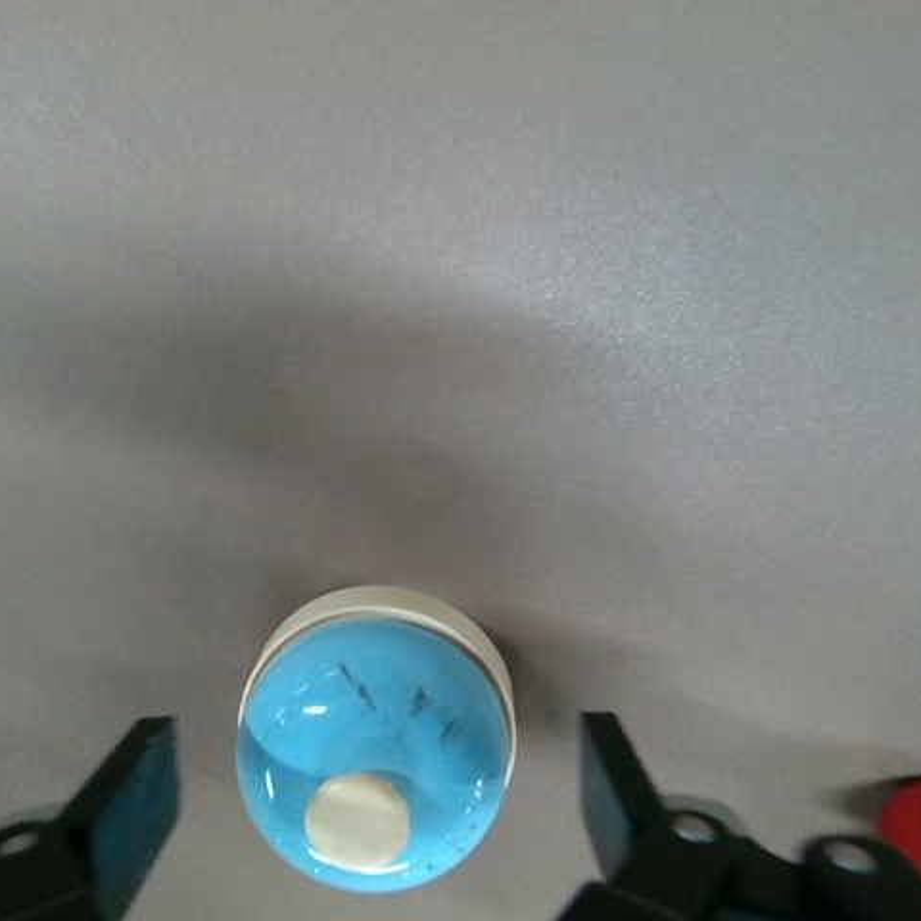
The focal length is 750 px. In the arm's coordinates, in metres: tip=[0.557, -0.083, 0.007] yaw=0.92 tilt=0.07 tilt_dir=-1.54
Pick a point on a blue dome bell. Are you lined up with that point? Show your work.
Blue dome bell: pixel (378, 745)
Where the gripper would land: (377, 733)
Error right in the picture ≈ 0.003 m
Error up in the picture ≈ 0.011 m
Picture right, in the arm's axes = (cos(yaw), sin(yaw)) = (cos(0.92), sin(0.92)) = (0.606, 0.796)
Picture up, in the arm's axes = (-sin(yaw), cos(yaw)) = (-0.796, 0.606)
Move = error right × picture right + error up × picture up = 0.003 × (0.606, 0.796) + 0.011 × (-0.796, 0.606) = (-0.007, 0.009) m
Target = tip + move = (0.557, -0.083) + (-0.007, 0.009) = (0.550, -0.074) m
Distance to move = √((-0.007)² + 0.009²) = 0.011 m
Lined up (within 0.02 m)? 0.011 < 0.02, so yes
